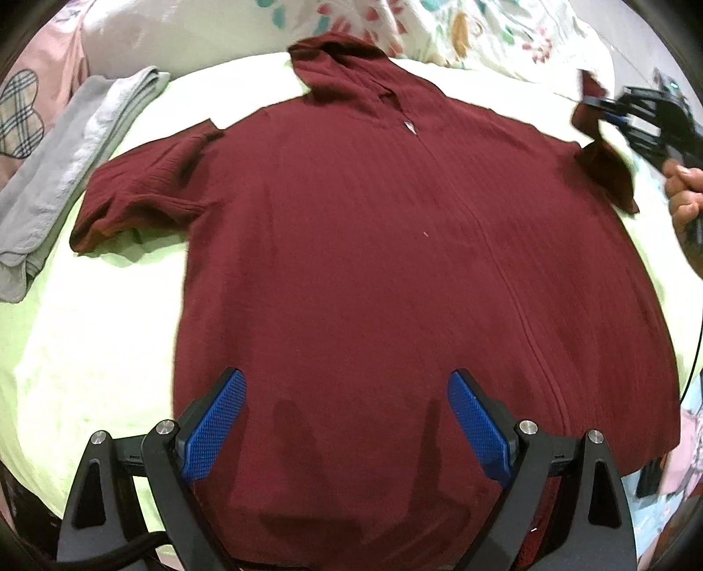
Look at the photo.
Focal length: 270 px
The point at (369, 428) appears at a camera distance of 126 mm.
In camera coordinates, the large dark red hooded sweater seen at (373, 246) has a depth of 184 mm.
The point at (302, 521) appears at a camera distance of 101 mm.
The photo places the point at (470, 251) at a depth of 187 mm.
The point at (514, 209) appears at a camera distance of 212 mm.
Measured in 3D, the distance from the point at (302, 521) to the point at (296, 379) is 80 mm.
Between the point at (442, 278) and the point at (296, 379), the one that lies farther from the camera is the point at (442, 278).
